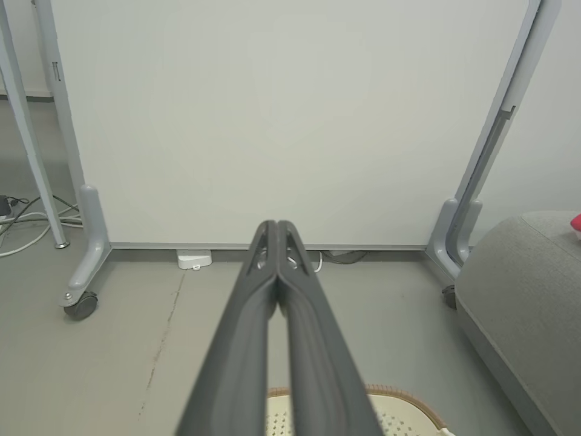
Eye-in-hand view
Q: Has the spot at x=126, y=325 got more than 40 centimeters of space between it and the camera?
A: yes
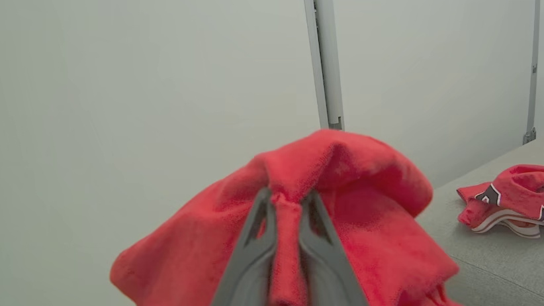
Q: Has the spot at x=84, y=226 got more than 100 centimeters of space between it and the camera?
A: no
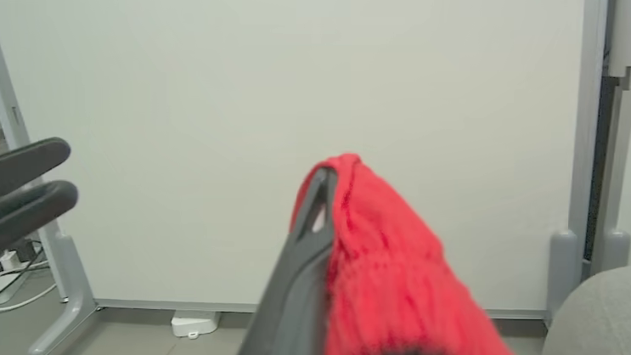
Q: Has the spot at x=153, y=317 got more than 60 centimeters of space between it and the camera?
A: yes
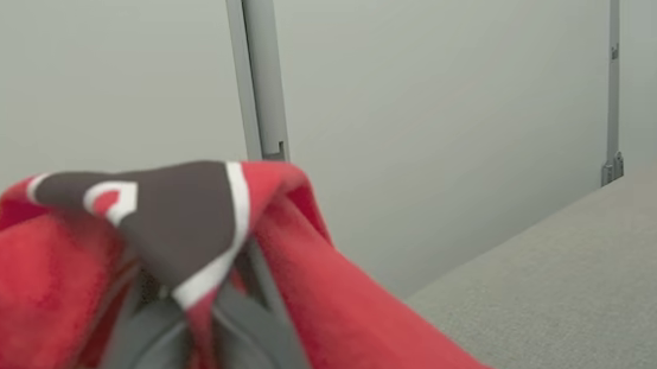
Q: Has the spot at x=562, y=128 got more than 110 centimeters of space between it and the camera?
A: yes
